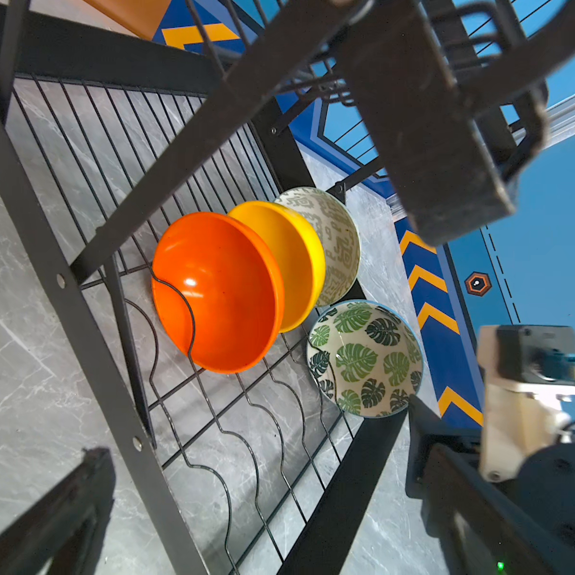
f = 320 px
[INFO] the yellow bowl at [282, 228] gripper-relative location (cm; positive means left and down and forward): -0.7, -0.9, 18.3
[INFO] gripper advance to level with the leaf bowl at [362, 344] (cm): 25.0
[INFO] lateral move to align with the dish rack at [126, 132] (cm; use signs: + is left): 13.6
[INFO] left or right from the jaws to the orange bowl at [212, 256]: left
